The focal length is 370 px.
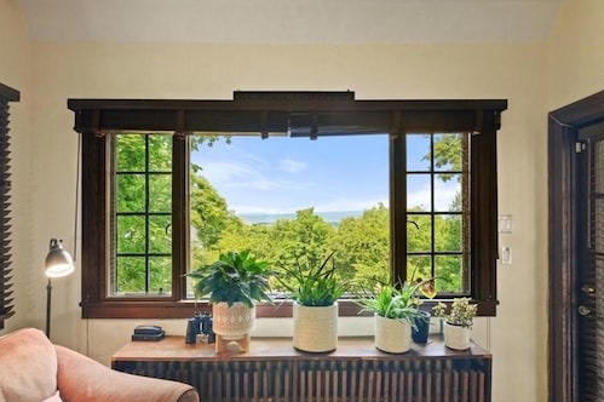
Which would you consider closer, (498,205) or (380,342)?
(380,342)

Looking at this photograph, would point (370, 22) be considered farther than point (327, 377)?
Yes

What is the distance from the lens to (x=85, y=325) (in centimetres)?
228

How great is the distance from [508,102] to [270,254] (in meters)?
1.82

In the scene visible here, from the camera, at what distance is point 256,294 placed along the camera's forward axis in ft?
6.60

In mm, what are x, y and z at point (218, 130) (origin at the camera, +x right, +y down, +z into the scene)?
(-528, -442, 2336)

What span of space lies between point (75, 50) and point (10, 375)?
6.25 ft

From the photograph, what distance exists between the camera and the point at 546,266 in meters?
2.40

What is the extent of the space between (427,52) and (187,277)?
213cm

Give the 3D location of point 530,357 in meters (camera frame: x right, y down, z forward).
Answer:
(1.46, 1.01, 2.39)

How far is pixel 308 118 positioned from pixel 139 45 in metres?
1.17

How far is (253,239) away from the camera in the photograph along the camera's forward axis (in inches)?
96.4

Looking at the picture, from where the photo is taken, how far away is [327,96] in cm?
239

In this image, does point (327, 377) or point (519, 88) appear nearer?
point (327, 377)

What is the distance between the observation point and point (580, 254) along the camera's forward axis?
7.39ft

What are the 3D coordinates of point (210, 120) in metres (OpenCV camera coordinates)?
(-0.58, -0.50, 2.34)

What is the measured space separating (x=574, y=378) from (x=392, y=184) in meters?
1.56

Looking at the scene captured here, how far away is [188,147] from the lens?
242 centimetres

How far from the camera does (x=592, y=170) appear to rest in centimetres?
221

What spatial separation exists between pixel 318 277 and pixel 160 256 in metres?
1.05

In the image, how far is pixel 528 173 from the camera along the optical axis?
244 centimetres
